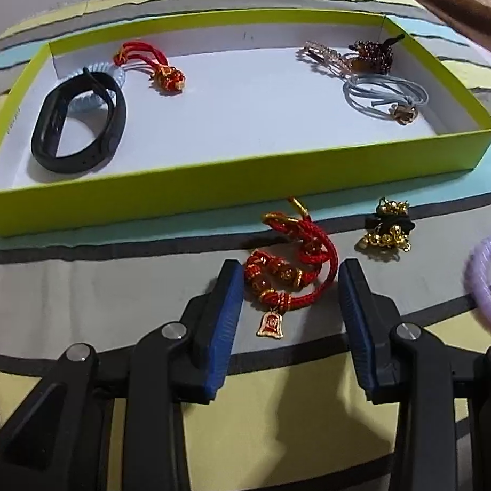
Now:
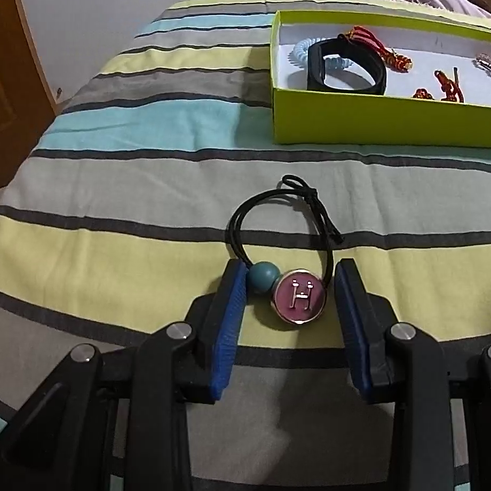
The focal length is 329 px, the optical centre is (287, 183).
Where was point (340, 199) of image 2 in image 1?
[36, 312]
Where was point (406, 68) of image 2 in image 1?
[179, 87]
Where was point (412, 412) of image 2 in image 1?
on the gripper
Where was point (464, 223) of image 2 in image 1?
hidden
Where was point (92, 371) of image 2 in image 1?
on the gripper
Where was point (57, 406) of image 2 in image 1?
on the gripper
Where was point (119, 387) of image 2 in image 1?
on the gripper
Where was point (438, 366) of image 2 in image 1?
on the gripper
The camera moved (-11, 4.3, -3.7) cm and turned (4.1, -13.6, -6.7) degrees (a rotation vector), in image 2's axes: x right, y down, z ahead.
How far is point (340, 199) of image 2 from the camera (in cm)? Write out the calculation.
Same point in image 1: (36, 312)
Lens distortion: too large to triangulate
Depth ≈ 15.4 cm
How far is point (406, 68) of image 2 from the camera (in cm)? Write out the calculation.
Same point in image 1: (179, 87)
Lens distortion: too large to triangulate
Depth ≈ 24.1 cm
